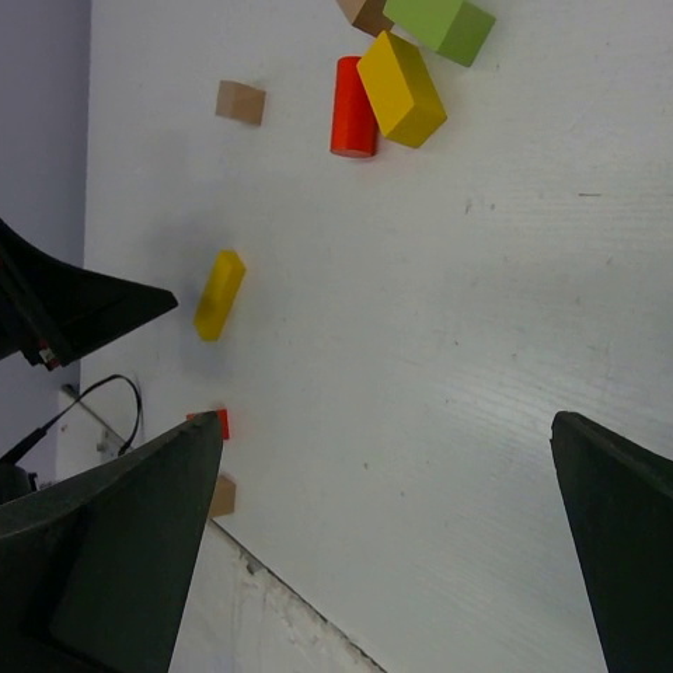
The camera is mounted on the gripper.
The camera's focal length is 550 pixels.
- Width across the plain block at (239,101), please.
A. 0.108 meters
B. 0.025 meters
C. 0.041 meters
D. 0.066 meters
- B.
- farther from camera: the plain block at (239,101) or the green block at (450,27)?
A. the green block
B. the plain block
- B.
- Which is at less depth: the short yellow block at (404,98) or the long yellow block at (226,274)?
A. the long yellow block
B. the short yellow block
- B.
- Length of the short yellow block at (404,98)?
A. 0.016 meters
B. 0.009 meters
C. 0.055 meters
D. 0.030 meters
- C.
